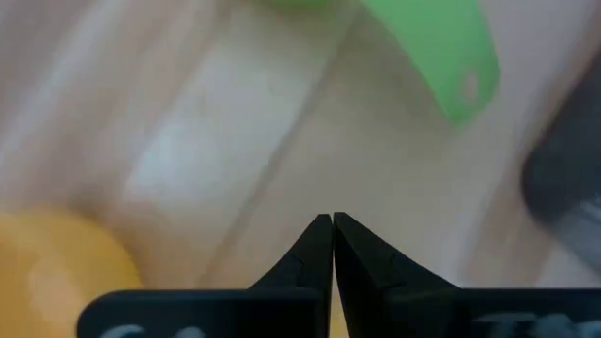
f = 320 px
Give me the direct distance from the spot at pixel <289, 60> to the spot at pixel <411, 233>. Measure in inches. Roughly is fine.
3

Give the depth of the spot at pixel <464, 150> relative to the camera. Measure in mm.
137

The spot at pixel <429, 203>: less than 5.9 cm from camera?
No

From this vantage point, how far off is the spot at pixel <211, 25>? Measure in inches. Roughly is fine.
5

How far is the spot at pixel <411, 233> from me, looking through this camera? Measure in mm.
133

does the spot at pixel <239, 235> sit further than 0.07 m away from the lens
Yes

